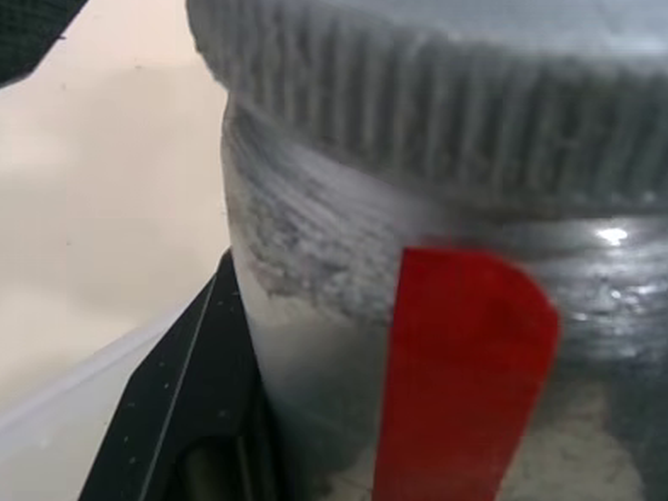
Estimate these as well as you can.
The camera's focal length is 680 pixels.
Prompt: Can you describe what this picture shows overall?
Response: A close-up of a shiny, scuffed container with a ridged grey lid and a red strip on its side fills much of the view. Black angular parts, probably the gripper's, show at the left, with a pale cream surface behind them.

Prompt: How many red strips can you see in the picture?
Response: There is one red strip.

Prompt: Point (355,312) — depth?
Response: Roughly 5.5 centimeters

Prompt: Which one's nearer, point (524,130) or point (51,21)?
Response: Point (524,130)

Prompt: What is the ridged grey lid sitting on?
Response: A shiny, scuffed container

